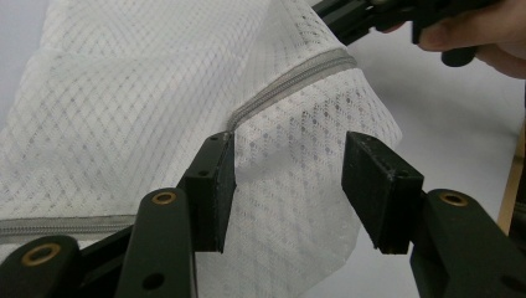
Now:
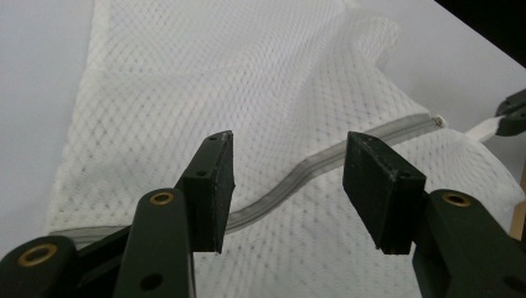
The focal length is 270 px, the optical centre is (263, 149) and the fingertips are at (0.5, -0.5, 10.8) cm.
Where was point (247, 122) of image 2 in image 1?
[216, 108]
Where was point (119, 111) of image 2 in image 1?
[67, 92]
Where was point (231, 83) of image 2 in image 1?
[198, 66]
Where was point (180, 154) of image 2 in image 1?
[135, 141]
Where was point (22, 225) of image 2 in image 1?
out of view
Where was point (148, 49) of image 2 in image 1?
[111, 30]
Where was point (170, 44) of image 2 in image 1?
[138, 25]
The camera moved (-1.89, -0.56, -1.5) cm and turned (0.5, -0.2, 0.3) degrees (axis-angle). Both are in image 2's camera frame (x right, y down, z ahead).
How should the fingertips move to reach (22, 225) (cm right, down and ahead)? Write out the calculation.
In image 1: out of view, so can't triangulate
Estimated depth: about 13.2 cm
Right of the camera = (x - centre x) * depth / focal length = (22 - 263) * 13.2 / 270 = -11.8 cm
Down from the camera = (y - centre y) * depth / focal length = (225 - 149) * 13.2 / 270 = 3.7 cm
Offset = (right, down, depth) - fingertips = (-11.8, 3.7, 13.2) - (0.5, -0.5, 10.8) = (-12.3, 4.2, 2.4) cm
Between the fingers? no
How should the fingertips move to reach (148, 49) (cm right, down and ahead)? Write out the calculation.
In image 1: (111, 30)
Lens distortion: small
With the camera's turn undone = (111, 30) rotated by (-0.5, 0.2, -0.3) degrees = (112, 34)
Shift in x = 112 - 148 = -36 px
Pixels from centre = 112 - 263 = -151 px
Depth = (focal length * move right - pixels from centre * move ahead) / shift = (270 * (-1.89) - (-151) * (-1.5)) / (-36) = (-510.3 - 226.5) / (-36) = -736.8 / (-36) = 20.5 cm
Right of the camera = (x - centre x) * depth / focal length = (148 - 263) * 20.5 / 270 = -8.7 cm
Down from the camera = (y - centre y) * depth / focal length = (49 - 149) * 20.5 / 270 = -7.6 cm
Offset = (right, down, depth) - fingertips = (-8.7, -7.6, 20.5) - (0.5, -0.5, 10.8) = (-9.2, -7.1, 9.7) cm
Between the fingers? no
